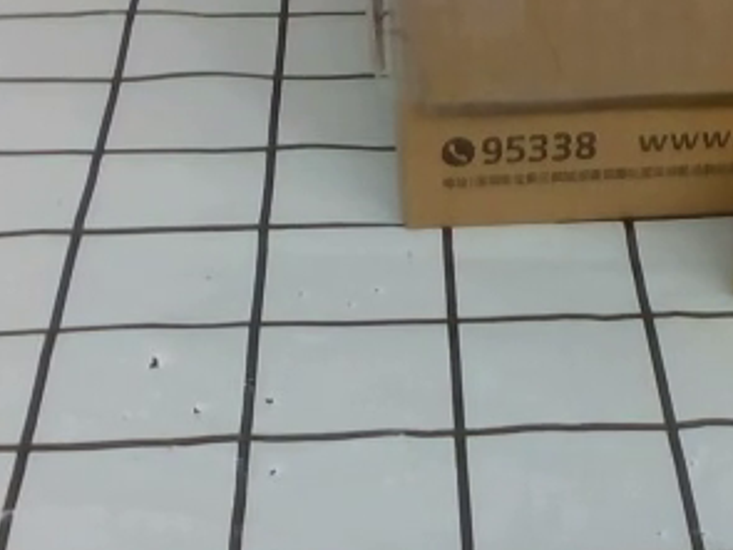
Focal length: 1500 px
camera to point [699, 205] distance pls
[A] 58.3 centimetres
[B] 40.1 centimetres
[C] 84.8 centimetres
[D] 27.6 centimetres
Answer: B
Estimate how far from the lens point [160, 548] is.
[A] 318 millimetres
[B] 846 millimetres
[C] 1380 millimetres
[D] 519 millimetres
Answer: A
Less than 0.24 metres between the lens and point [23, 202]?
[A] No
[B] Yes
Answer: A
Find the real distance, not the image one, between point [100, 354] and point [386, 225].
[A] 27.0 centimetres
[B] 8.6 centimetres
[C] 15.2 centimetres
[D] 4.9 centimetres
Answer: B
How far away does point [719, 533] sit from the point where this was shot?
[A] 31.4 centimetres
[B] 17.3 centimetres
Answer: A
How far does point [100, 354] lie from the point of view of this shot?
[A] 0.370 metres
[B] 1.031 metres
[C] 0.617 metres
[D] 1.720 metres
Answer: A
